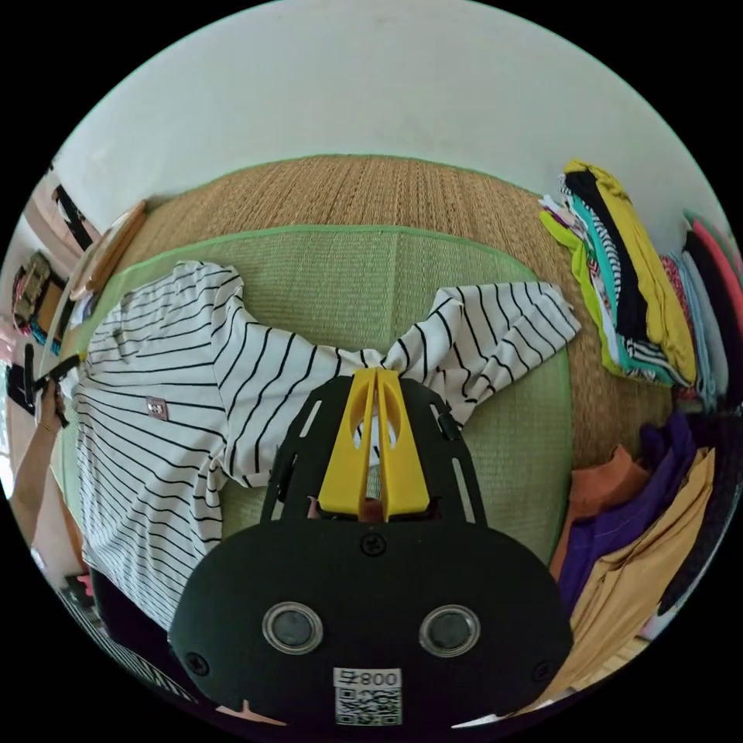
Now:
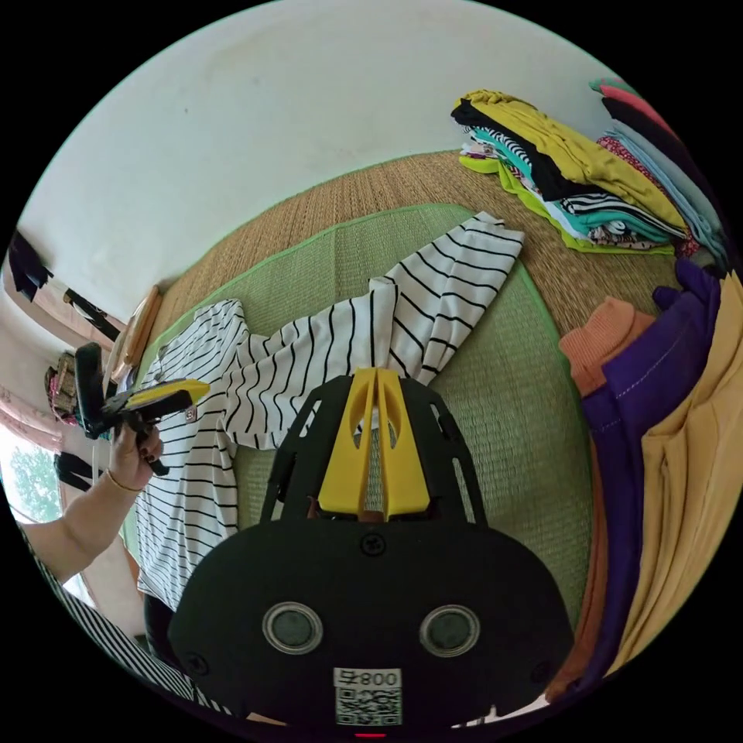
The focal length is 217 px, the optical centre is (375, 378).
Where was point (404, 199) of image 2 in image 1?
[479, 230]
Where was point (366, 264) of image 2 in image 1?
[431, 304]
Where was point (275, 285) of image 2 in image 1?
[301, 271]
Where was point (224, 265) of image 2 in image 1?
[233, 207]
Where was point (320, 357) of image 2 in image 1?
hidden
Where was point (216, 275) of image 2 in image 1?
[219, 215]
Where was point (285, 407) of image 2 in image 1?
hidden
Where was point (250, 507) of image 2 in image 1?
hidden
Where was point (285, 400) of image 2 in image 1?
hidden
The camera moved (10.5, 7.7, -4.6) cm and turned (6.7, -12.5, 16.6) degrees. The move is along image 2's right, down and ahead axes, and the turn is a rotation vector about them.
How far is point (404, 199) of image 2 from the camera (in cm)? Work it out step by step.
Same point in image 1: (479, 230)
Lens distortion: too large to triangulate
Estimated depth ≈ 32.0 cm
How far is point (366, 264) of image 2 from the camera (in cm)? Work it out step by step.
Same point in image 1: (431, 304)
Lens distortion: too large to triangulate
Estimated depth ≈ 27.7 cm
